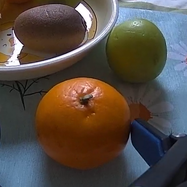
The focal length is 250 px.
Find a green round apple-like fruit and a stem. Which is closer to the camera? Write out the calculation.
Green round apple-like fruit: at (136, 50), depth ≈ 18.8 cm
Stem: at (86, 99), depth ≈ 14.1 cm
Comparison: 14.1 < 18.8
Closer: stem
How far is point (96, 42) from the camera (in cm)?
19.7
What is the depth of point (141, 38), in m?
0.188
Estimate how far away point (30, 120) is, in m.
0.187
